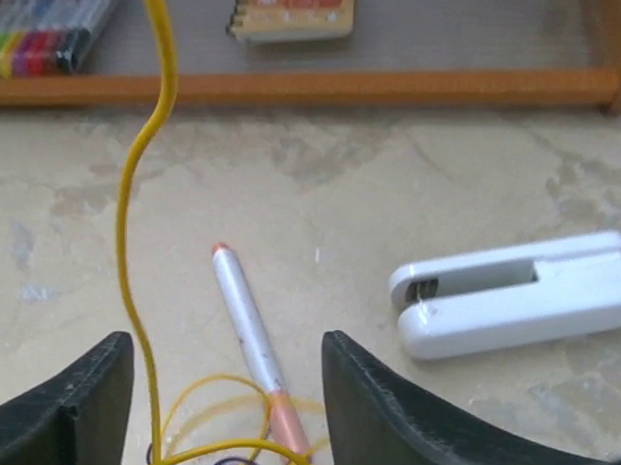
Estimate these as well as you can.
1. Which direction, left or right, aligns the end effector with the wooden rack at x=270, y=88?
For the wooden rack, it's right.
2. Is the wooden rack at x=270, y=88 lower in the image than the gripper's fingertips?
No.
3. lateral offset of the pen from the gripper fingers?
Estimate: 0.010 m to the right.
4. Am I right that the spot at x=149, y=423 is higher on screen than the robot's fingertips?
No.
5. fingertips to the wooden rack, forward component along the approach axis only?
That'd be 0.233 m.
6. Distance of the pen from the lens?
0.278 m, roughly.
